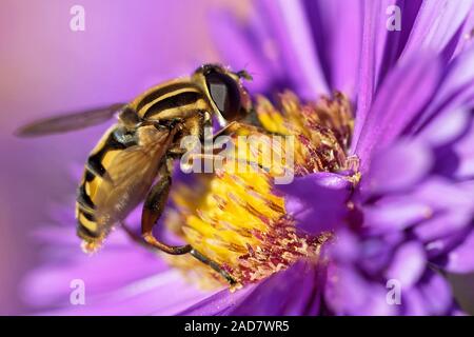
The hoverfly at column 146, row 151 has a depth from the camera of 0.061 m.
Relative to the camera, the point at column 143, row 159 sits at a depth of 0.060 m.
The camera sees the point at column 316, row 126 at a depth of 0.068 m.
The distance between the lens and the point at column 397, row 76 is 0.054 m.
From the viewpoint of this photo, the point at column 111, row 150 is 0.062 m away.
